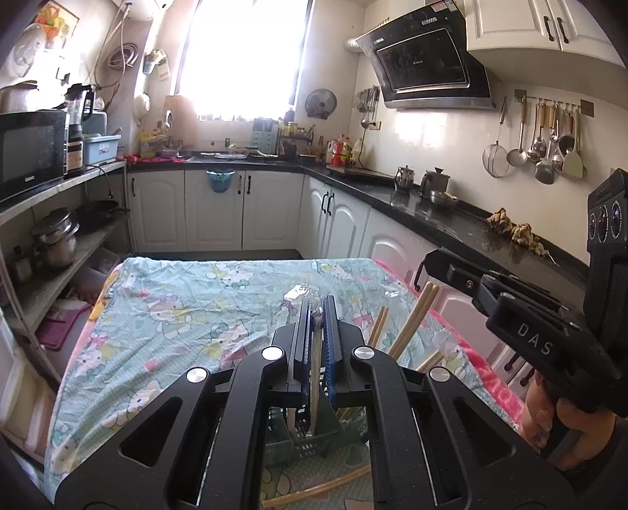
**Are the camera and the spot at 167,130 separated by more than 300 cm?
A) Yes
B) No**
B) No

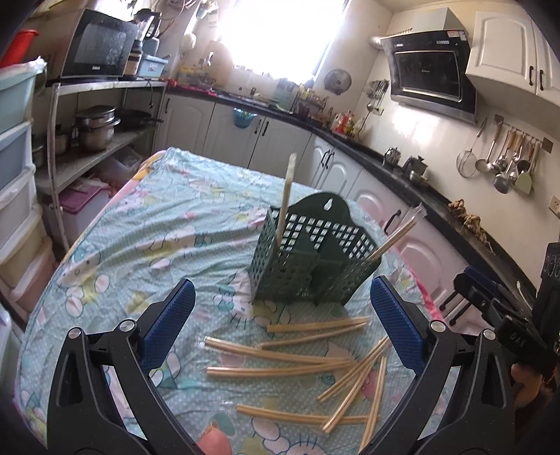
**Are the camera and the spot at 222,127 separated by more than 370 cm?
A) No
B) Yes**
A) No

